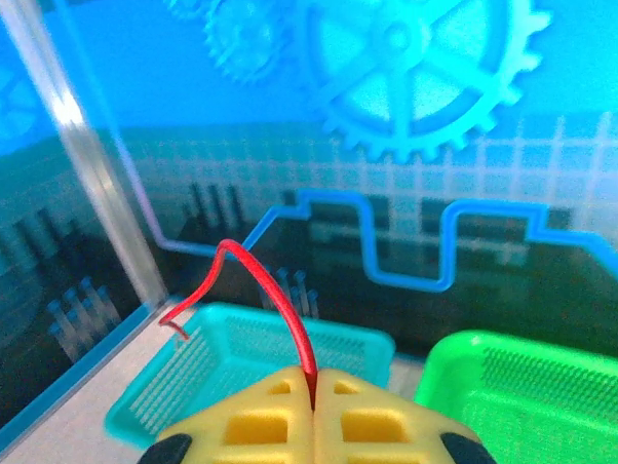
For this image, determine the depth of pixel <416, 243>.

Somewhere near 57.1 cm.

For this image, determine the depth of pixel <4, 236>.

Somewhere near 67.2 cm.

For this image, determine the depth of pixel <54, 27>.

Somewhere near 66.9 cm.

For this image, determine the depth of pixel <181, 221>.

Somewhere near 78.7 cm.

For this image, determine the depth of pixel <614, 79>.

Somewhere near 37.8 cm.

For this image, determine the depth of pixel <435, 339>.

Somewhere near 64.4 cm.

